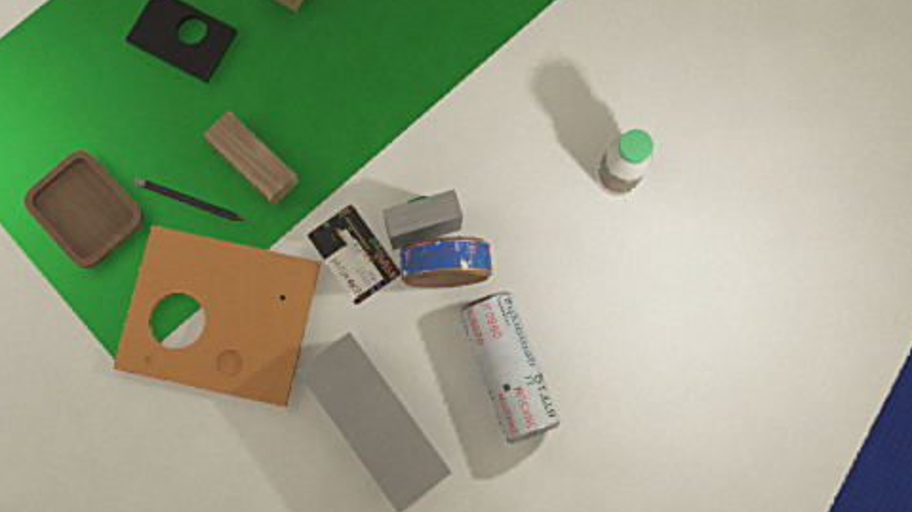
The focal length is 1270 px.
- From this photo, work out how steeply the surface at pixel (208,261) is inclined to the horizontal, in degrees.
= 0
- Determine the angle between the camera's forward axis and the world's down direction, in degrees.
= 10
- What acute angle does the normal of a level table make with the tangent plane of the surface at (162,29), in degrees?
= 90
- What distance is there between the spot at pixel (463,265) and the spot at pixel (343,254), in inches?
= 6
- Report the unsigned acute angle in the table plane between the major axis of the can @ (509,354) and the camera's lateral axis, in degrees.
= 70
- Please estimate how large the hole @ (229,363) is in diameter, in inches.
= 1
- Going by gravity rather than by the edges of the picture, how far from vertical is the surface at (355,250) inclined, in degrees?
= 90
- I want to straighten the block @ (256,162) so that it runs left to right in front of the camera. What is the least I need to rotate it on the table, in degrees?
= 44
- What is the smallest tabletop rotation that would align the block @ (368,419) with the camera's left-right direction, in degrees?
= 53
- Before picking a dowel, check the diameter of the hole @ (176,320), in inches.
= 2
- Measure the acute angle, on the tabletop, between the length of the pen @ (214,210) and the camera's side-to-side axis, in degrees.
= 20
